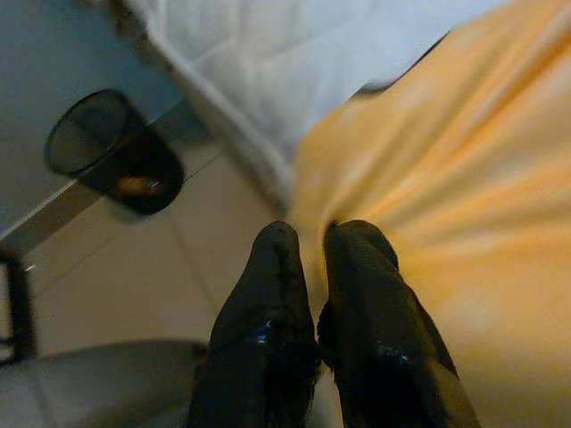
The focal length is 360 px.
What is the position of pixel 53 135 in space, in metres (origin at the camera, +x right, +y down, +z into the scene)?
(-0.609, -0.198, 0.944)

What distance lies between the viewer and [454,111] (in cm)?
10.6

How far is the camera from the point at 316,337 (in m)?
0.07

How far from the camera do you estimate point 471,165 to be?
0.10 metres

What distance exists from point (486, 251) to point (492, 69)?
0.174 feet

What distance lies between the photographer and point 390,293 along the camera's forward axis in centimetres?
6.7

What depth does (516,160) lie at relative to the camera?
98mm

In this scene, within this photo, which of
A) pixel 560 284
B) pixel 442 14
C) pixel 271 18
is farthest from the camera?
pixel 271 18

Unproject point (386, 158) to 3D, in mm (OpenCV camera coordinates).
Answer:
(31, -15, 107)

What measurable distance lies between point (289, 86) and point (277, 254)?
0.17 meters

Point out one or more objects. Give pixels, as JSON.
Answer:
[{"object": "black mesh bin", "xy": [111, 152]}]

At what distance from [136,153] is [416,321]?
0.95 metres

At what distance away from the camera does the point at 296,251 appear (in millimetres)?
81

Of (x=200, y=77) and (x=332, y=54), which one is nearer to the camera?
(x=332, y=54)

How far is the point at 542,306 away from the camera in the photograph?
0.08m

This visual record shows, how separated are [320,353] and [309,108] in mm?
169

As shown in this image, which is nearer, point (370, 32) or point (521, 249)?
point (521, 249)

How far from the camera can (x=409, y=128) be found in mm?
107
